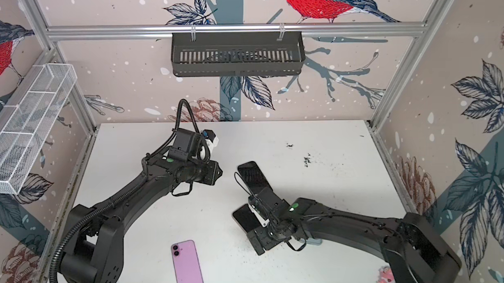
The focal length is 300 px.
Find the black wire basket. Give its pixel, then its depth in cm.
(191, 55), 95.8 cm
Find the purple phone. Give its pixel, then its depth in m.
(188, 275), 0.855 m
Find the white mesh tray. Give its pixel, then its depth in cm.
(2, 169), 71.1 cm
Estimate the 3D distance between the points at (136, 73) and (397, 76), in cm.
95.3
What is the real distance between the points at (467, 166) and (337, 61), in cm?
51.0
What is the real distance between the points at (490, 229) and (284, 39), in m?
0.744
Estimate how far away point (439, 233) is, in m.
0.909
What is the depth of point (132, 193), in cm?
54.8
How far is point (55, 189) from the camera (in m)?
1.026
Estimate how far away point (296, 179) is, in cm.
106.8
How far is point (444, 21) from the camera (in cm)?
89.3
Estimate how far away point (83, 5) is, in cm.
90.6
